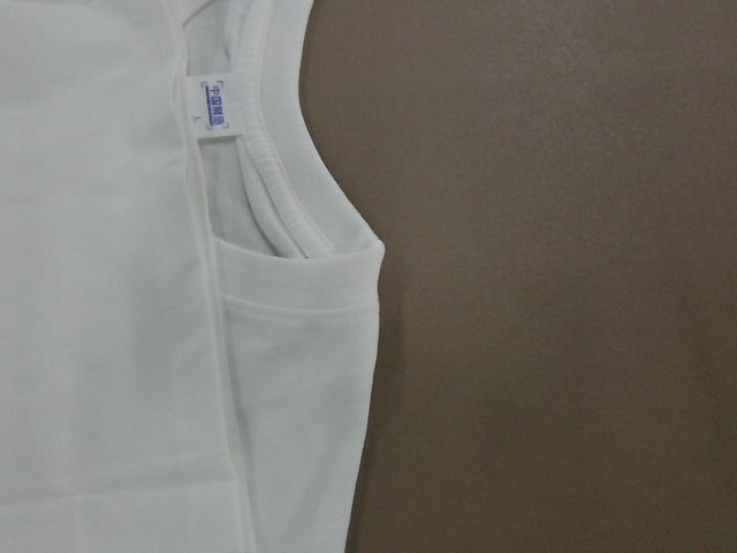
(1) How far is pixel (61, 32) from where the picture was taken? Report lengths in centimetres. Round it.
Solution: 25 cm
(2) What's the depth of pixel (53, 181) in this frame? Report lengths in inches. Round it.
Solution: 9 in
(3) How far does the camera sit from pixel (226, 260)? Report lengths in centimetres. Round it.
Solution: 22 cm
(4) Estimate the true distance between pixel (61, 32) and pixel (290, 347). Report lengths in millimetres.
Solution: 187 mm
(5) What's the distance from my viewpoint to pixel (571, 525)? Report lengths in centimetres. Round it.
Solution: 19 cm
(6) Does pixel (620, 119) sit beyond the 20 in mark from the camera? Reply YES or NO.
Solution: NO
